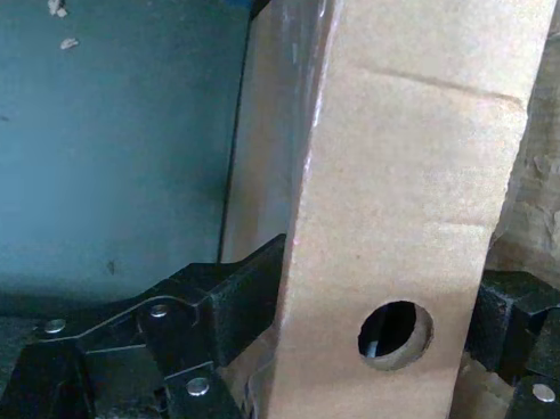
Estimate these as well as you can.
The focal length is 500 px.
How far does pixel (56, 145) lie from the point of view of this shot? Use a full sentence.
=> The range from the camera to pixel (56, 145) is 0.274 metres.
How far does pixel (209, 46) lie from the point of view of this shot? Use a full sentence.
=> The range from the camera to pixel (209, 46) is 0.281 metres.
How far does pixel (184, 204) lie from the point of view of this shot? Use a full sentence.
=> The range from the camera to pixel (184, 204) is 0.299 metres.
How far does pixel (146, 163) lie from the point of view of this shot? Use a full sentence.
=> The range from the camera to pixel (146, 163) is 0.288 metres.
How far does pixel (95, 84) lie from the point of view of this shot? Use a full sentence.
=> The range from the camera to pixel (95, 84) is 0.272 metres.
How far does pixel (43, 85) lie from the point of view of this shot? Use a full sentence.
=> The range from the camera to pixel (43, 85) is 0.267 metres.
